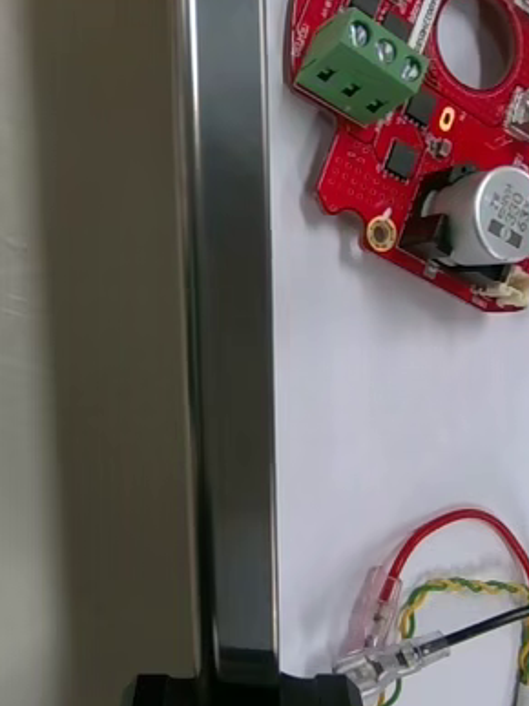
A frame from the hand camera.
Q1. What's the depth to the surface at (x=44, y=95)? Answer in centimetres.
A1. 11.4

Q2. What's the depth to the surface at (x=528, y=633)? Answer in centimetres.
A2. 20.4

Q3. What's the depth to the surface at (x=413, y=553)? Answer in centimetres.
A3. 17.8

Q4. What's the depth to the surface at (x=478, y=464)? Answer in centimetres.
A4. 18.7

Q5. What's the depth to the surface at (x=181, y=564)? Answer in centimetres.
A5. 13.8

Q6. What's the depth to the surface at (x=10, y=334)? Answer in centimetres.
A6. 11.6

